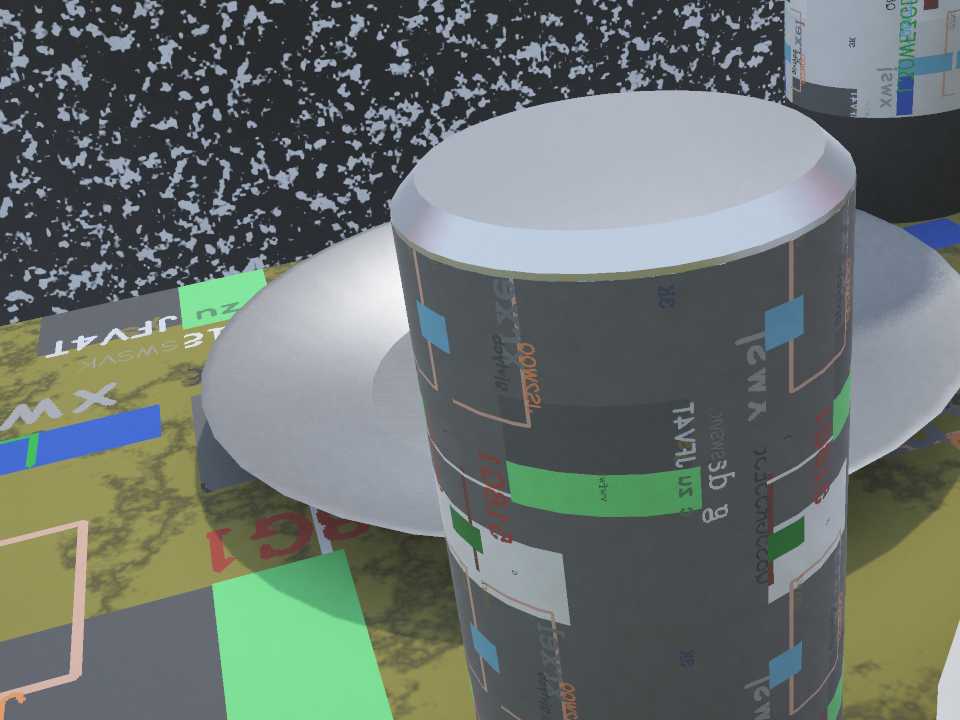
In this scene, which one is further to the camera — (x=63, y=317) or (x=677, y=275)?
(x=63, y=317)

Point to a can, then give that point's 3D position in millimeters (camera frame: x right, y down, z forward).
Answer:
(639, 402), at (20, 5, 150)

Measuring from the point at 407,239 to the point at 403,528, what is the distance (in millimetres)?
121

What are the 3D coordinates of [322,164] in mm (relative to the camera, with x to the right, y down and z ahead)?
(-100, -124, 744)

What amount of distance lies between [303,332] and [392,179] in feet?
1.296

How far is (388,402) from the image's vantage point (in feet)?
1.157

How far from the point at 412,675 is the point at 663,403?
12.8 cm

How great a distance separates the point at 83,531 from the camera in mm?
320

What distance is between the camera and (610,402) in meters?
0.150

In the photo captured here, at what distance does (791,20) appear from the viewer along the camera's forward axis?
427 mm

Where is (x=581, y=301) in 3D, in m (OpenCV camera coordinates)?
(0.012, -0.007, 0.144)

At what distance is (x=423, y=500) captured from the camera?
0.942 feet

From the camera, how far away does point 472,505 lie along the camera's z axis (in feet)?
0.566

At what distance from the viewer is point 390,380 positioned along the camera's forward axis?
36.5cm

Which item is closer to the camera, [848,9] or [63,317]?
[848,9]

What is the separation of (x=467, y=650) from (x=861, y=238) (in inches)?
9.31

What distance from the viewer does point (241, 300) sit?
44.3 cm

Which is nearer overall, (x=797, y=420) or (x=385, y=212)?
(x=797, y=420)
